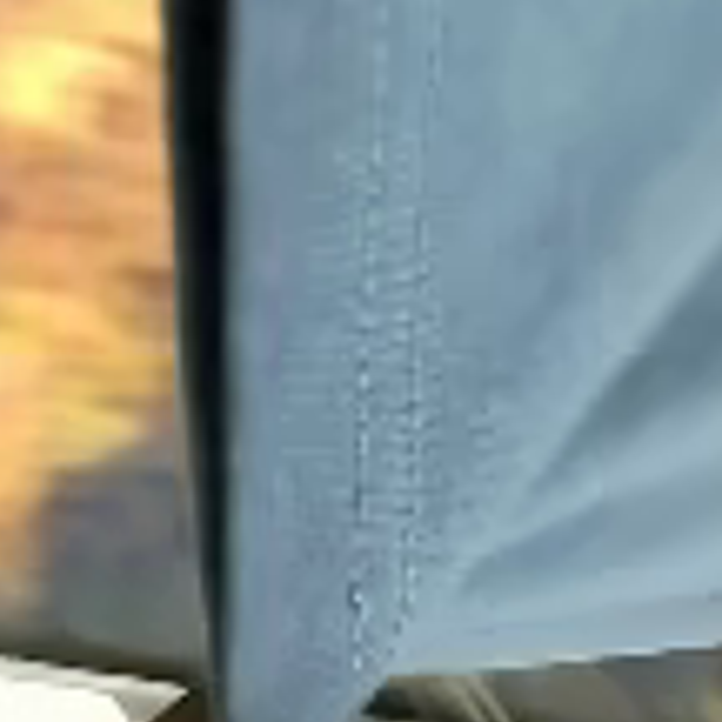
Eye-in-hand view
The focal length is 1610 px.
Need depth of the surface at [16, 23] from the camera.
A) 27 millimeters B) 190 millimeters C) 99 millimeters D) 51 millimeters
B

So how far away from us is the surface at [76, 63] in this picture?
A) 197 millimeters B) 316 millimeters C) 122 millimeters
A

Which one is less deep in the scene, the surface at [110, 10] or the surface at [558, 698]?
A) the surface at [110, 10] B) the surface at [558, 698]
A

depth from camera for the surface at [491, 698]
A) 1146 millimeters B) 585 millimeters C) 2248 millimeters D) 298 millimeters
D

